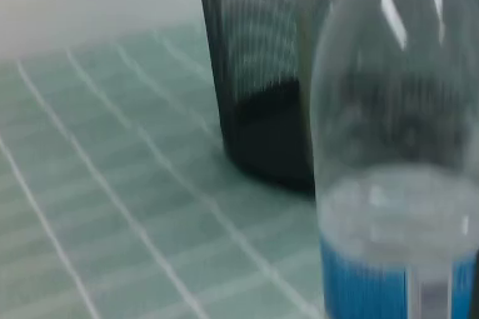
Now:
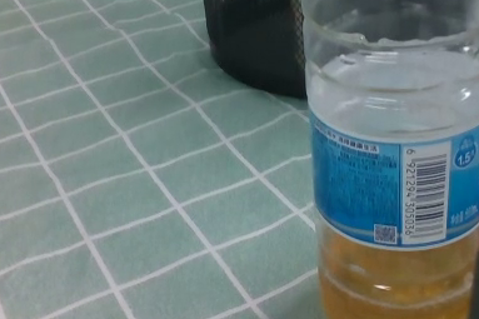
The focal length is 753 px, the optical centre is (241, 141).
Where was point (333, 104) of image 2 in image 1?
[341, 226]
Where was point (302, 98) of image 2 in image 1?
[311, 199]
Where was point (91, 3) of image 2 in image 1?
[111, 101]
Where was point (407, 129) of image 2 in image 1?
[410, 252]
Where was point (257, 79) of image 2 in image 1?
[267, 177]
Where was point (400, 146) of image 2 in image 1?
[404, 265]
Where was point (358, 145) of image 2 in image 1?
[365, 262]
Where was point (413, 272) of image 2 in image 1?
out of view
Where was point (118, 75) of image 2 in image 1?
[135, 170]
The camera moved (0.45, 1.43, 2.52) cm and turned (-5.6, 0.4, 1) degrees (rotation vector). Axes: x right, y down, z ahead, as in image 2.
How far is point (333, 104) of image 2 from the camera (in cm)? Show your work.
Same point in image 1: (341, 226)
Lens distortion: small
Corrected for the turn = (341, 226) rotated by (5.6, -0.4, -1) degrees = (336, 150)
Parallax in y = 150 − 104 = 46 px
Pixels from centre = 150 − 141 = 9 px
Depth = (focal length × move down − pixels from centre × move ahead) / parallax = (753 × 1.43 − 9 × 2.52) / 46 = (1076.79 − 22.68) / 46 = 1054.11 / 46 = 22.9 cm
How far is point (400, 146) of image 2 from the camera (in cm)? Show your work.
Same point in image 1: (404, 265)
Lens distortion: small
Corrected for the turn = (404, 265) rotated by (5.6, -0.4, -1) degrees = (398, 187)
Parallax in y = 187 − 146 = 41 px
Pixels from centre = 187 − 141 = 46 px
Depth = (focal length × move down − pixels from centre × move ahead) / parallax = (753 × 1.43 − 46 × 2.52) / 41 = (1076.79 − 115.92) / 41 = 960.87 / 41 = 23.4 cm
